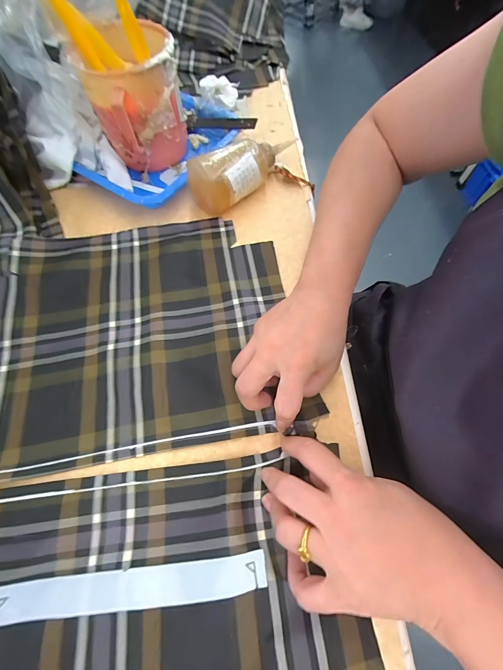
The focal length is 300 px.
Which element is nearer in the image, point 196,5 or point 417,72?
point 417,72

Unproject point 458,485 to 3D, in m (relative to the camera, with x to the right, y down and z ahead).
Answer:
(0.147, 0.107, 0.210)

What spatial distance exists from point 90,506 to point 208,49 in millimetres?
713

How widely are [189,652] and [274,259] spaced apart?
359mm

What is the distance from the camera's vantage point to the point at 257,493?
250 millimetres

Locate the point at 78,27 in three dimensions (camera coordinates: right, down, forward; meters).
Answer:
(-0.195, -0.348, 0.333)

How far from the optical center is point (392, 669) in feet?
0.654

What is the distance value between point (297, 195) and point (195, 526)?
395 mm

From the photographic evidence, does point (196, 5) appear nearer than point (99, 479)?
No

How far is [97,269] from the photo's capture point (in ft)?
1.182

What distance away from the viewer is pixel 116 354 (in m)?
0.308

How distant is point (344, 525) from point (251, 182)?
0.373m

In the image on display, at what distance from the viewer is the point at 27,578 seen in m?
0.226

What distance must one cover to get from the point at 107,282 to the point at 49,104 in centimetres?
26.0

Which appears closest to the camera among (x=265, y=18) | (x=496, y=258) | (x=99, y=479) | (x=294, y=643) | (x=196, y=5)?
(x=496, y=258)

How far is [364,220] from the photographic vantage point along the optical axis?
27.4 centimetres

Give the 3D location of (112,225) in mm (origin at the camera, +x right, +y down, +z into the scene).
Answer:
(-183, -144, 389)

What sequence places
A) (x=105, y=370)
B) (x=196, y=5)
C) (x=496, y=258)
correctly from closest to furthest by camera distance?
(x=496, y=258)
(x=105, y=370)
(x=196, y=5)

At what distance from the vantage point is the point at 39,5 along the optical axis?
0.932ft

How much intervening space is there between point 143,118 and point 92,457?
39.0 centimetres

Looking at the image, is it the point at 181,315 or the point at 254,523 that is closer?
the point at 254,523

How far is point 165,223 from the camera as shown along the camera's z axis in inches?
15.43

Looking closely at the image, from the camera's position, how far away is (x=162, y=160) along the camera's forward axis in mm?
425
